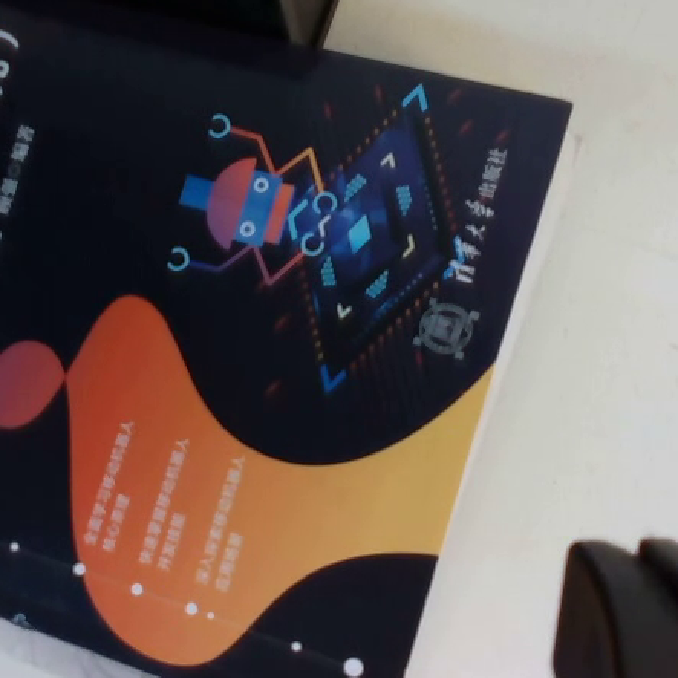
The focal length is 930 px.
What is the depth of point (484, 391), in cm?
23.5
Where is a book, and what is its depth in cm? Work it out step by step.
Position in the image: (146, 294)
Opposite edges: (47, 633), (177, 25)
Size in the image = √((177 - 47)² + (633 - 25)²) = 622 px
True size ≈ 17.2 cm
Distance from the camera = focal length · true size / size in the image = 930 · 17.2 / 622 = 25.7 cm
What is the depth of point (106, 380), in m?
0.253
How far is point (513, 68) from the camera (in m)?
0.299
